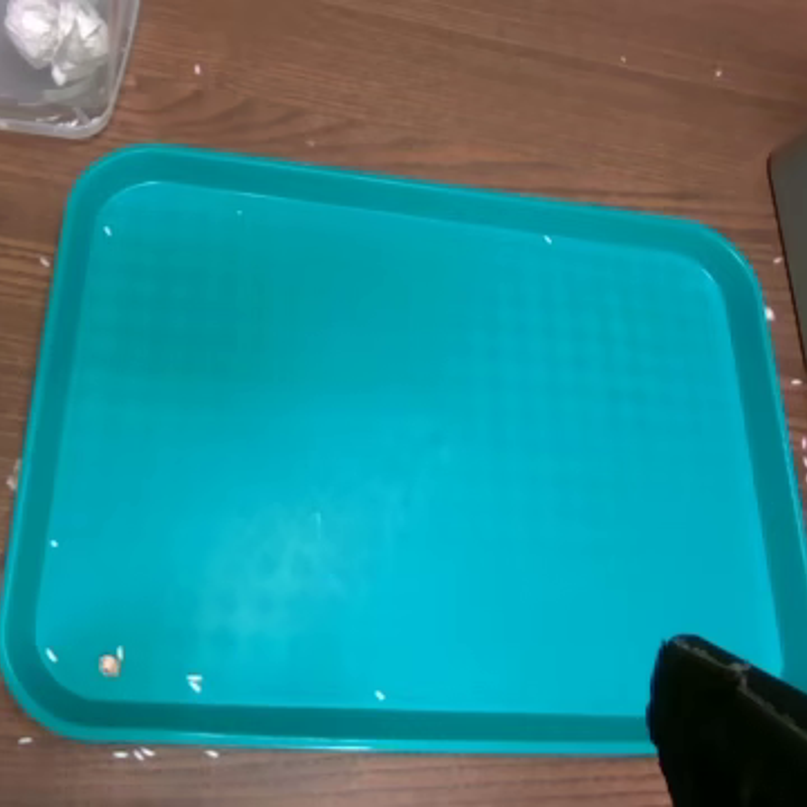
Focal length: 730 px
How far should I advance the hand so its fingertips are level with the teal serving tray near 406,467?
about 25.9 cm

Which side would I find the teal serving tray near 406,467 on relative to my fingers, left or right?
right

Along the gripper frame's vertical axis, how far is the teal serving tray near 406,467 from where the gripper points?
down: 12.6 cm

